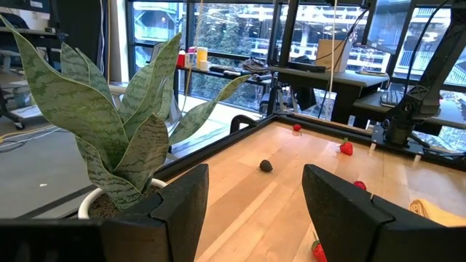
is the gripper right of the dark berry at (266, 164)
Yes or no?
No
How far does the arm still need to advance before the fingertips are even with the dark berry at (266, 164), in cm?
About 34.5 cm.
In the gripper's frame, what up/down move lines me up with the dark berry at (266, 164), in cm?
Down: 17.6 cm.
